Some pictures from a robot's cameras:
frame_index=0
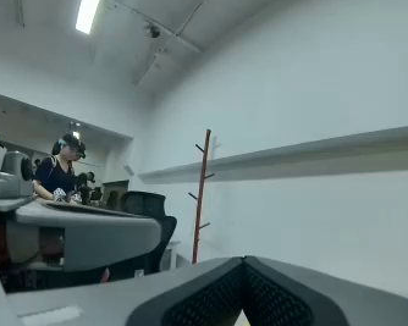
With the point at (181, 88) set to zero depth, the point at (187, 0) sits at -76 cm.
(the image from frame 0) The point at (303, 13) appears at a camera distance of 104 cm.
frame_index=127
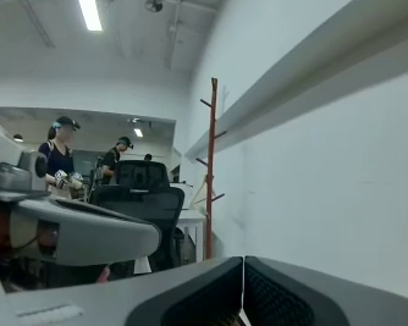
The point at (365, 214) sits 35 cm from the camera.
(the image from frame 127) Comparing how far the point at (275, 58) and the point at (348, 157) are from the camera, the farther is the point at (275, 58).
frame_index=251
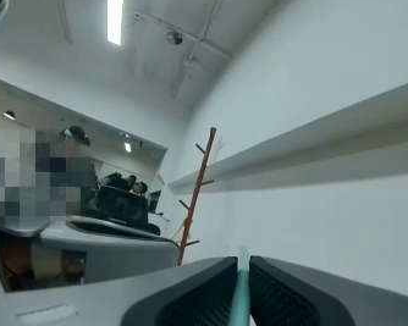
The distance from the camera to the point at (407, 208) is 26 cm.
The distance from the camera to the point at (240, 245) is 88 cm.
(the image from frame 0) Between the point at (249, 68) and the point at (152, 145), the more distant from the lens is the point at (152, 145).
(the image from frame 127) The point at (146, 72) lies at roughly 338 cm from the camera.
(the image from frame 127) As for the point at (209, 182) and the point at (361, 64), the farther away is the point at (209, 182).
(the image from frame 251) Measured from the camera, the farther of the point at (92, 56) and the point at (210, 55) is the point at (92, 56).
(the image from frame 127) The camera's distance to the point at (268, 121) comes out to 88 cm.
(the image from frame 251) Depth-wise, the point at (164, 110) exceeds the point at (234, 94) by 219 cm.
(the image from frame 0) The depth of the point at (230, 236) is 132 cm.
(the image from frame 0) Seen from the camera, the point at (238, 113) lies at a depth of 135 cm.
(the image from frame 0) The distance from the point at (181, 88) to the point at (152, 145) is 98 cm.
